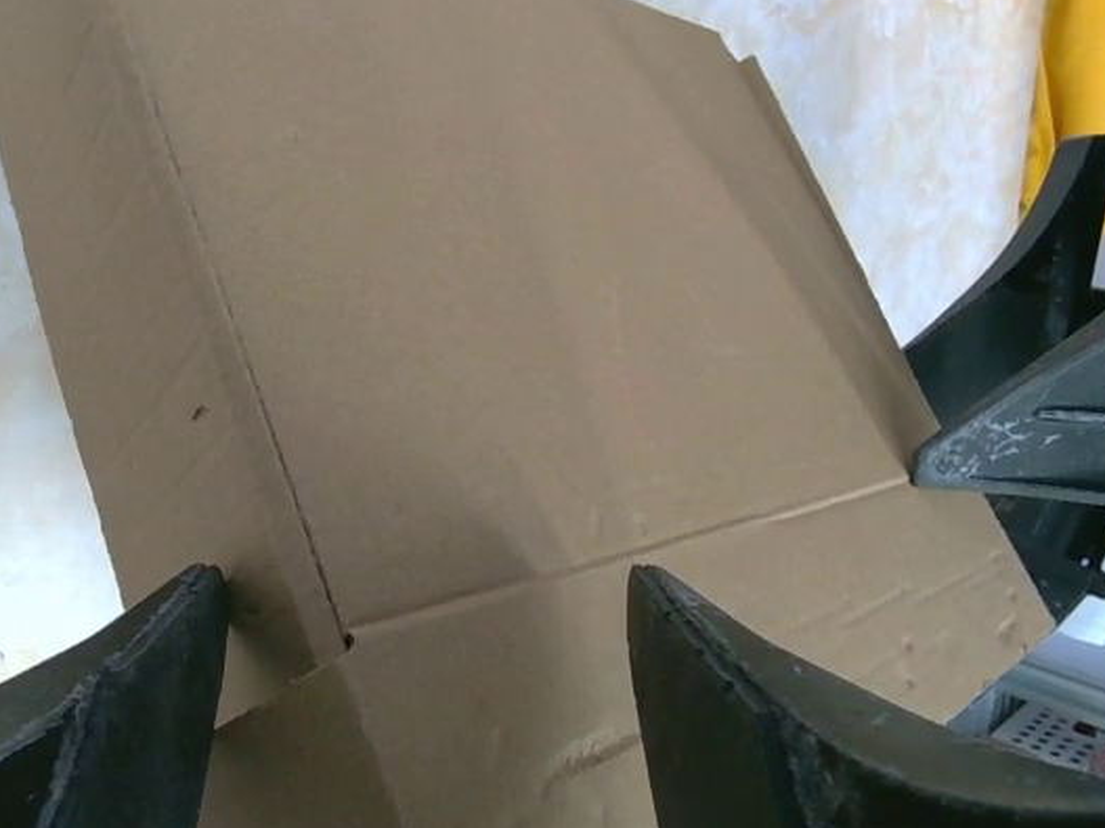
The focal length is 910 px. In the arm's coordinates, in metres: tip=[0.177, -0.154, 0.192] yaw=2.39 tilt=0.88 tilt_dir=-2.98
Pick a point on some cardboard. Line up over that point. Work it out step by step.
Cardboard: at (472, 353)
Going straight down, the gripper lands at: (430, 587)
Gap right in the image ~ 0.027 m
Gap up in the image ~ 0.036 m
Image right, in the arm's axes = (cos(yaw), sin(yaw)) = (cos(2.39), sin(2.39)) = (-0.731, 0.683)
Image up, in the arm's axes = (-sin(yaw), cos(yaw)) = (-0.683, -0.731)
Move = gap right * image right + gap up * image up = 0.027 * (-0.731, 0.683) + 0.036 * (-0.683, -0.731) = (-0.044, -0.008) m
Target = tip + move = (0.177, -0.154) + (-0.044, -0.008) = (0.133, -0.162) m
Distance to move = sqrt((-0.044)**2 + (-0.008)**2) = 0.045 m
Lined up already (within 0.02 m)? 0.045 >= 0.02, so no
